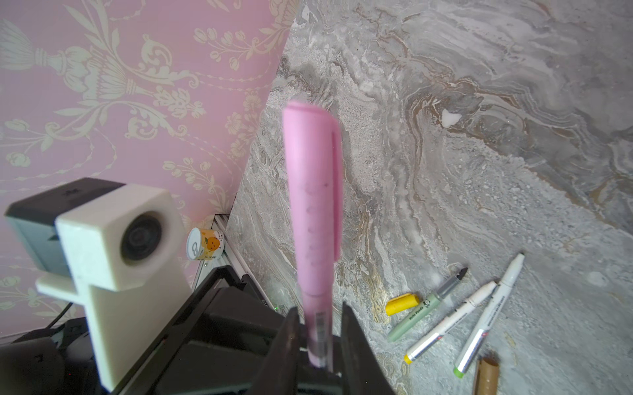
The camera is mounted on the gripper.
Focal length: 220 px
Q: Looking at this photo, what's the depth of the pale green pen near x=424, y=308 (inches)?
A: 9.6
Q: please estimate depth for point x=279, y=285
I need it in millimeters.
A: 421
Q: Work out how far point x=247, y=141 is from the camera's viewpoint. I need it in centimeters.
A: 59.0
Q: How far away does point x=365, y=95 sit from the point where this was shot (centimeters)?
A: 33.1
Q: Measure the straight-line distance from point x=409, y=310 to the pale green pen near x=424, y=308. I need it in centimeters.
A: 2.6
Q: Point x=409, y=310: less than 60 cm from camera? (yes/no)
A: Yes
